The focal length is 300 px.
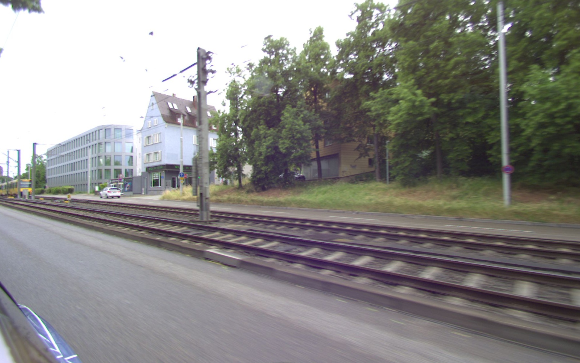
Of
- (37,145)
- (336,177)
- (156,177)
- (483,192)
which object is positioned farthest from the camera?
(156,177)

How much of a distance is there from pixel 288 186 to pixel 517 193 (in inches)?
672

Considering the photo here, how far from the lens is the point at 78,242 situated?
845 centimetres

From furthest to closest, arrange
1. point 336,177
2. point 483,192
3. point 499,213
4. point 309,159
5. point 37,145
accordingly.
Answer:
point 37,145, point 336,177, point 309,159, point 483,192, point 499,213

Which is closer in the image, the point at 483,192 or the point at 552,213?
the point at 552,213

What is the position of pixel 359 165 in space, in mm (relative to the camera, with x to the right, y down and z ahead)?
(8621, -1738, 35341)

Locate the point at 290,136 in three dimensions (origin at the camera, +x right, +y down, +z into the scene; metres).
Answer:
(0.43, -3.60, 25.70)

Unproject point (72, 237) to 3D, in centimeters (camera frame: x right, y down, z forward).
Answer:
(-665, 171, 939)

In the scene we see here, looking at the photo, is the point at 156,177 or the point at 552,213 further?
the point at 156,177

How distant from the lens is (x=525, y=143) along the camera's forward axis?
16.1 m

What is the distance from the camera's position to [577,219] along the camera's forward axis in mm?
12692

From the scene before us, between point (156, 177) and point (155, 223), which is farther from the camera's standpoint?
point (156, 177)

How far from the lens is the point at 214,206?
28.1m

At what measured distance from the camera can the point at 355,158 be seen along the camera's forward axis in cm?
3517

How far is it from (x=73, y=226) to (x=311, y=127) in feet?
67.8

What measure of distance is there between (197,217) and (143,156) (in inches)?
1764

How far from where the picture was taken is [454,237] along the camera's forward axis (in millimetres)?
8737

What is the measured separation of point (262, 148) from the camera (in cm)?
2709

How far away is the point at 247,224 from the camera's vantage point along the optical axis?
12.3 meters

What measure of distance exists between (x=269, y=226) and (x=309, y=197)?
13.1m

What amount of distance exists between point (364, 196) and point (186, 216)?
487 inches

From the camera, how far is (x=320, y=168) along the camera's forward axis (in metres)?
34.7

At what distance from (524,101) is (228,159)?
2466 cm
